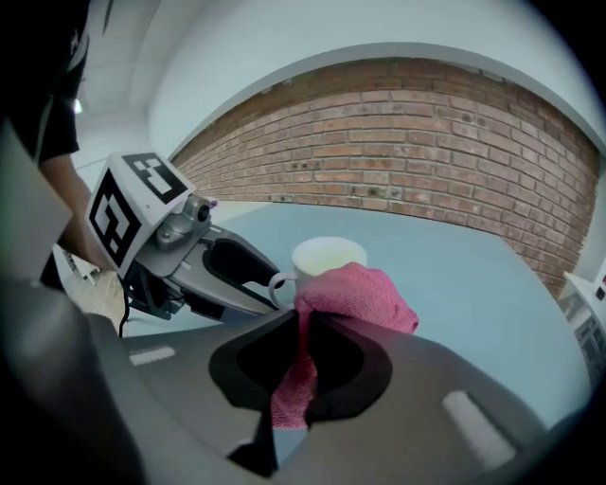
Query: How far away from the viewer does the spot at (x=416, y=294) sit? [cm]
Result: 18.9
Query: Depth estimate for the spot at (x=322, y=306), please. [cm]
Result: 9.8
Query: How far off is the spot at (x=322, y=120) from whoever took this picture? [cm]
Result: 53.4
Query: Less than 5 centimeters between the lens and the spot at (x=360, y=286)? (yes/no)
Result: No
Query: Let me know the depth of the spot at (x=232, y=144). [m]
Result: 0.852
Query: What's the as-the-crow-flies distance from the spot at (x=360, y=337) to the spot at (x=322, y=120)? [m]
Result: 0.755
